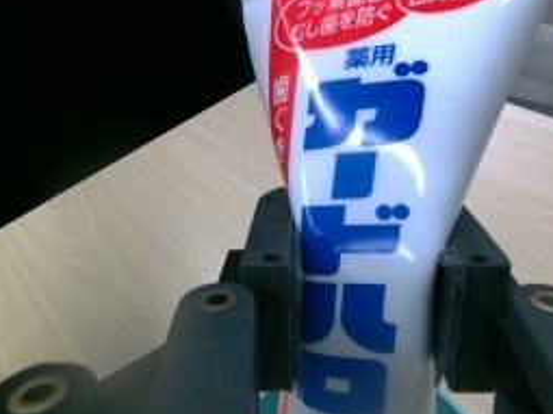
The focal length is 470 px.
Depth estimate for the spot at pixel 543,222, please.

31 cm.

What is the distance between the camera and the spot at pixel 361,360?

9 cm.

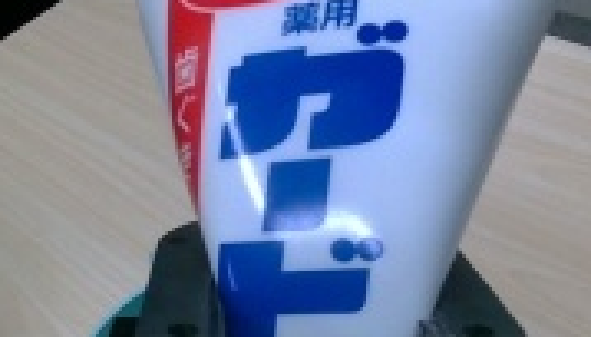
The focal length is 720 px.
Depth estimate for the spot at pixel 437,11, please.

7 cm.

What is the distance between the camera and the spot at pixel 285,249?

8 cm.

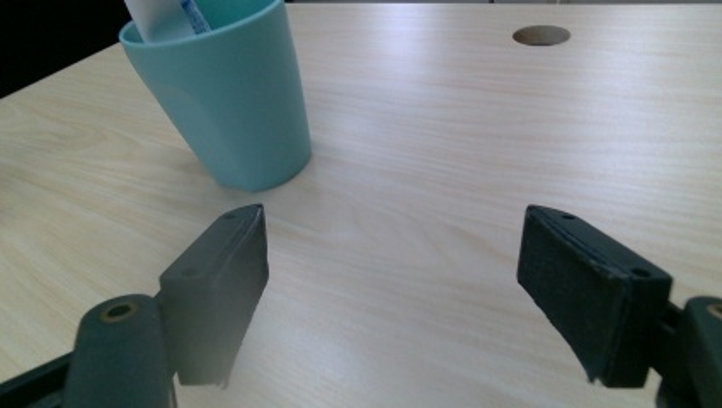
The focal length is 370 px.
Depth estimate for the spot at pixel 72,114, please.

38 cm.

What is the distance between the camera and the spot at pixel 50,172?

30 cm.

